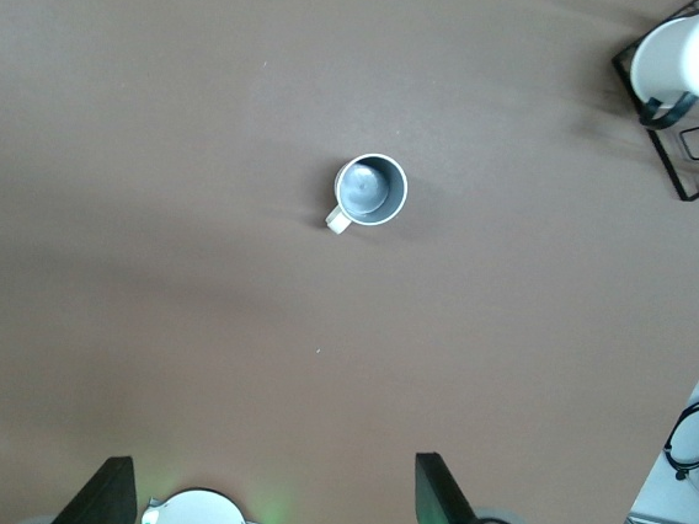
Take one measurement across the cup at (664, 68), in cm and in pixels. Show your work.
True span ≈ 11.8 cm
Edges: (664, 23), (664, 127)
Span in the image = 127 - 23 = 104 px
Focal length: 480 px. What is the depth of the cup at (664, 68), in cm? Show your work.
Depth = focal length * true span / span in the image = 480 * 11.8 / 104 = 54.5 cm
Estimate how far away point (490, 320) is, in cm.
69.9
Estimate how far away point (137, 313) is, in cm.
69.8
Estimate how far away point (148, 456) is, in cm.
75.6
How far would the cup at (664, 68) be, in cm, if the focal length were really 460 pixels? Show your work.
Depth = focal length * true span / span in the image = 460 * 11.8 / 104 = 52.2 cm
